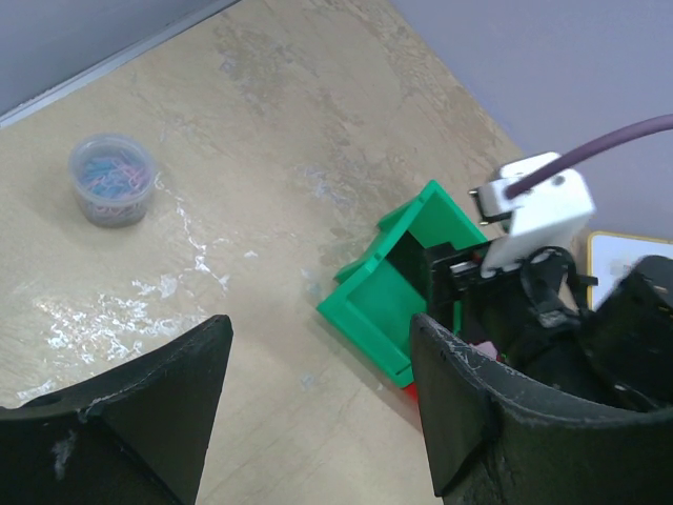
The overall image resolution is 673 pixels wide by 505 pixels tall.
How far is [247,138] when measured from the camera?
43.7cm

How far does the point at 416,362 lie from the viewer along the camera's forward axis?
0.451 feet

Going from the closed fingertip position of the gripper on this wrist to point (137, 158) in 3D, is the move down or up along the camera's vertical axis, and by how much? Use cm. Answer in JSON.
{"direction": "up", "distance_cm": 10.4}

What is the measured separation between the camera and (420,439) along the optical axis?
0.430 m

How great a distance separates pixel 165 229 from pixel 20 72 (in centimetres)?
17.7

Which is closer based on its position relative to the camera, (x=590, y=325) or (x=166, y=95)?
(x=590, y=325)

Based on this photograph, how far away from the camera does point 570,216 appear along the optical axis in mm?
236

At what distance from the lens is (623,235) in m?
0.652

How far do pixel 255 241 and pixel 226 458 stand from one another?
19.6 cm

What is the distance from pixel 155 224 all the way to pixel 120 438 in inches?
12.90

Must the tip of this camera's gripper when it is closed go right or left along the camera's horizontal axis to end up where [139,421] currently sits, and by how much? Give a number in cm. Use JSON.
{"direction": "left", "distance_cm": 3.1}

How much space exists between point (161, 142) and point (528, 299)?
35.0cm

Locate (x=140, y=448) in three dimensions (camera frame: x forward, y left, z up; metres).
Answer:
(0.079, 0.039, -0.038)

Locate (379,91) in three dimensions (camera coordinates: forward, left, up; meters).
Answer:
(0.555, -0.051, 0.225)

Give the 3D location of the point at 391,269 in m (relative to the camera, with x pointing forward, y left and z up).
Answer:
(0.475, -0.058, -0.016)

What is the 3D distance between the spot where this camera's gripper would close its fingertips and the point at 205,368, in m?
0.044

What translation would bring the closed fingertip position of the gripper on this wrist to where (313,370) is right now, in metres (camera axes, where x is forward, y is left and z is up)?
(0.250, 0.019, -0.087)

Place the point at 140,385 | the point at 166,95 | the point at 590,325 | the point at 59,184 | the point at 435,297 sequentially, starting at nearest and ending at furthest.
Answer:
the point at 140,385, the point at 590,325, the point at 435,297, the point at 59,184, the point at 166,95

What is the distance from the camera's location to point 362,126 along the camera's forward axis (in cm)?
52.1

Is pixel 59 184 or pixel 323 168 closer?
pixel 59 184

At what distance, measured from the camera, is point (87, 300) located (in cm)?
32.6

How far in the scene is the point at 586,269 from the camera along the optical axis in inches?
26.02

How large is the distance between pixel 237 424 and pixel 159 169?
0.797ft

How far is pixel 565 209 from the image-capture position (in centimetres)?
23.6

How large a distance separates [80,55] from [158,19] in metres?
0.097

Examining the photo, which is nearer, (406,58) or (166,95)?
(166,95)

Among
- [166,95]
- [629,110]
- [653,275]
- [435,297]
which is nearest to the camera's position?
[653,275]
